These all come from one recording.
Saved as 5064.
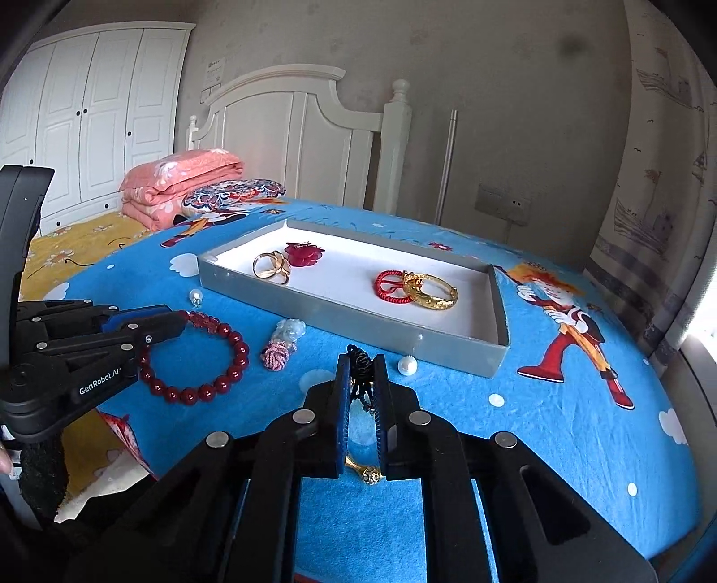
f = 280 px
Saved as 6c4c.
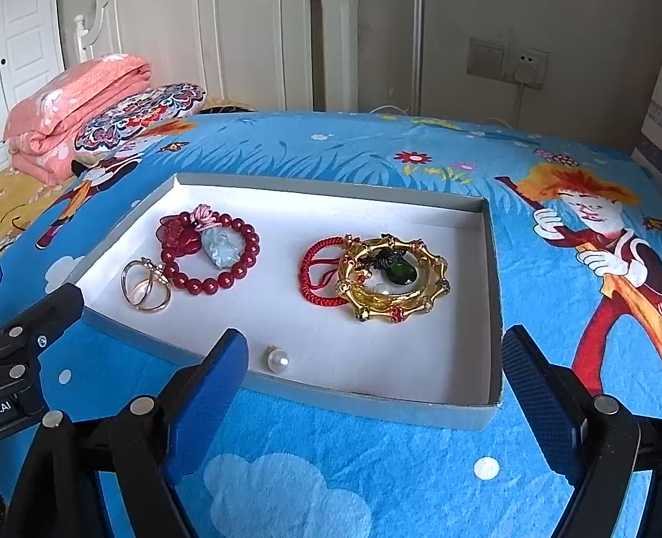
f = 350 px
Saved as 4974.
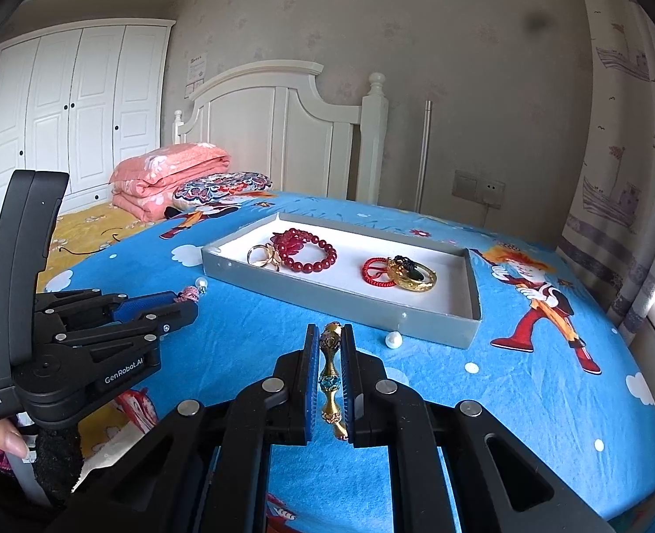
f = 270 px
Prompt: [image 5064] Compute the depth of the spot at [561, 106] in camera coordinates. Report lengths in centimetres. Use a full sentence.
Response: The spot at [561, 106] has a depth from the camera of 51.4cm.

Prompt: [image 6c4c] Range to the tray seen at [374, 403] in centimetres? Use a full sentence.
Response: From where the picture was taken, the tray seen at [374, 403] is about 15.0cm away.

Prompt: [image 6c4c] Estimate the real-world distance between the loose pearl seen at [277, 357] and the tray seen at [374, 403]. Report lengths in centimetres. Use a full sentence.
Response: Between the loose pearl seen at [277, 357] and the tray seen at [374, 403], the distance is 6.9cm.

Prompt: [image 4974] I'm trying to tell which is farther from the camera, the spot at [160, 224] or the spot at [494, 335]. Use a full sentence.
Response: Out of the spot at [160, 224] and the spot at [494, 335], the one further from the camera is the spot at [160, 224].

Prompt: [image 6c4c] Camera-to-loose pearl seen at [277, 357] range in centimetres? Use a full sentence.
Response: Along the camera's viewing axis, the loose pearl seen at [277, 357] is 19.7cm out.

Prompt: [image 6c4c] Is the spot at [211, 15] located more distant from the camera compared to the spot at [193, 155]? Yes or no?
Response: Yes

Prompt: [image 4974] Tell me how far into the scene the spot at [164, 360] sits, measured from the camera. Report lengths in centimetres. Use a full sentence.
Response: The distance between the lens and the spot at [164, 360] is 17.7cm.

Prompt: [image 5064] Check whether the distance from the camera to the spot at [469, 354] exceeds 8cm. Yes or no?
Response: Yes

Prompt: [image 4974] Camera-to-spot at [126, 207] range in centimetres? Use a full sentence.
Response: The camera sees the spot at [126, 207] at a depth of 109.7cm.

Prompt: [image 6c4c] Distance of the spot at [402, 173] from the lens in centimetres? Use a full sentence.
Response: The spot at [402, 173] is at a depth of 35.0cm.

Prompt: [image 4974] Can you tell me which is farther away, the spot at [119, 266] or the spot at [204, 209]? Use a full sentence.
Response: In terms of distance to the camera, between the spot at [119, 266] and the spot at [204, 209] the larger belongs to the spot at [204, 209].

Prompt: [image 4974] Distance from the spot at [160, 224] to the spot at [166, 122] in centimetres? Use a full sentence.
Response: Going straight from the spot at [166, 122] to the spot at [160, 224] covers 194.5cm.

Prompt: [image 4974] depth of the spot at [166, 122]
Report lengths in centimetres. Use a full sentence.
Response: Looking through the camera, the spot at [166, 122] is about 171.0cm away.

